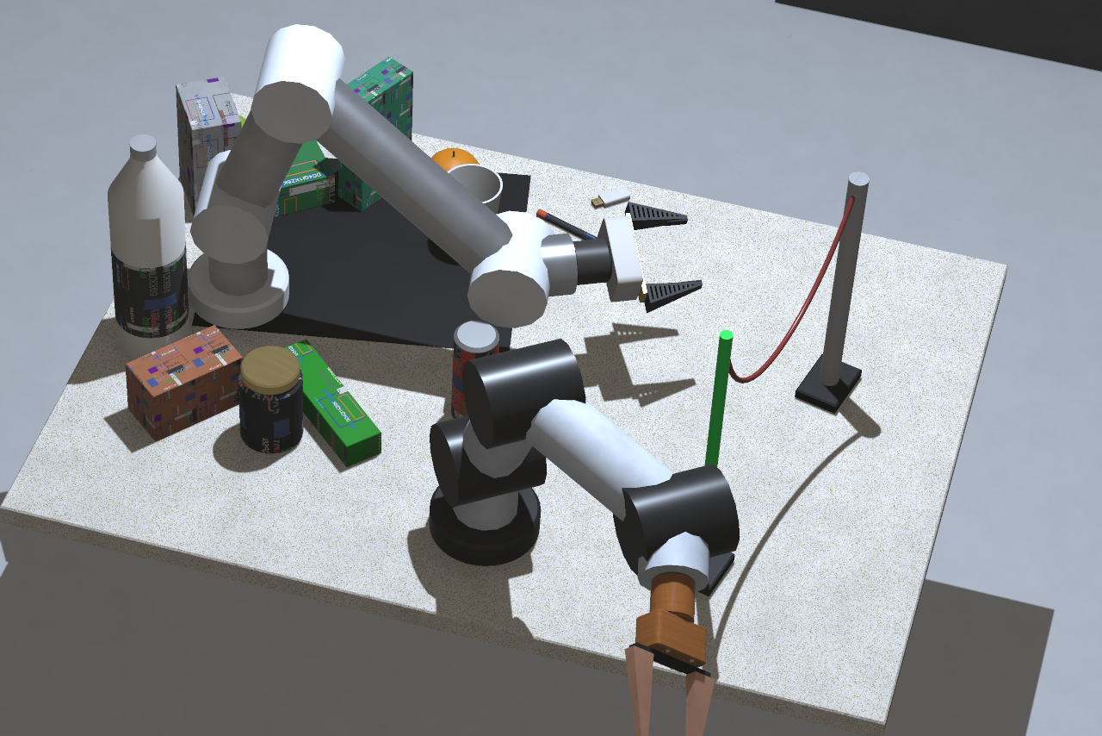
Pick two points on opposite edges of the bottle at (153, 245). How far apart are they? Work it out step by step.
Actual span ~ 8.6 cm
Endpoints: (111, 248), (185, 244)
Apparent span = sqrt((185 - 111)**2 + (248 - 244)**2) = 74 px
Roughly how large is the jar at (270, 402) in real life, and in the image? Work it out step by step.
Actual span ~ 12.9 cm
Endpoints: (270, 346), (270, 453)
Apparent span = 453 - 346 = 107 px
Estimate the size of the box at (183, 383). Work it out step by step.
Actual span ~ 14.8 cm
Endpoints: (128, 408), (242, 358)
Apparent span = sqrt((242 - 128)**2 + (408 - 358)**2) = 124 px
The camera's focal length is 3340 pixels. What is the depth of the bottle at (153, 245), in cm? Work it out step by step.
Depth = focal length * actual span / apparent span = 3340 * 8.6 / 74 = 388.2 cm
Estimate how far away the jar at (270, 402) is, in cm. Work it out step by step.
Depth = focal length * actual span / apparent span = 3340 * 12.9 / 107 = 402.7 cm
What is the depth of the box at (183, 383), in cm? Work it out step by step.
Depth = focal length * actual span / apparent span = 3340 * 14.8 / 124 = 398.6 cm
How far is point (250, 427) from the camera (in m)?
3.886
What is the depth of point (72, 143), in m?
5.227
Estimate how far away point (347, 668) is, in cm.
450.7
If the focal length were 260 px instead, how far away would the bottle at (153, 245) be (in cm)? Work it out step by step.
Depth = focal length * actual span / apparent span = 260 * 8.6 / 74 = 30.2 cm
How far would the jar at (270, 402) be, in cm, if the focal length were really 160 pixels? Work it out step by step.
Depth = focal length * actual span / apparent span = 160 * 12.9 / 107 = 19.3 cm
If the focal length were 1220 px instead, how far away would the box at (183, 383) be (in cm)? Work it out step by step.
Depth = focal length * actual span / apparent span = 1220 * 14.8 / 124 = 145.6 cm
